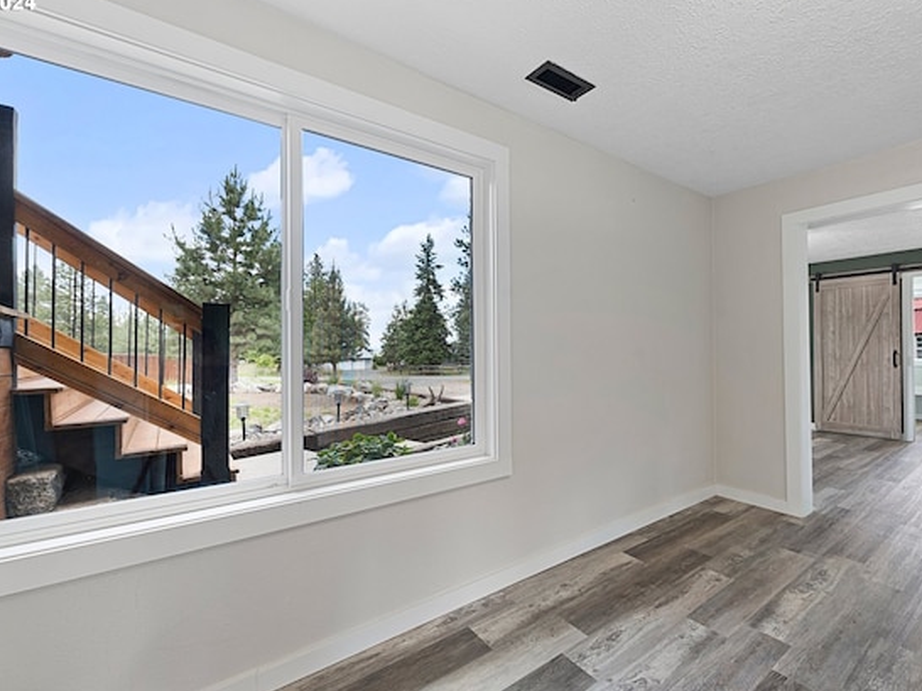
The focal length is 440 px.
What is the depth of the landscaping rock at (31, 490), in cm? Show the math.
Edges: (5, 491), (63, 491)
Real span ≈ 17.7 cm
Span in the image = 63 - 5 = 58 px
Distance = focal length · real span / span in the image = 440 · 17.7 / 58 = 134.3 cm
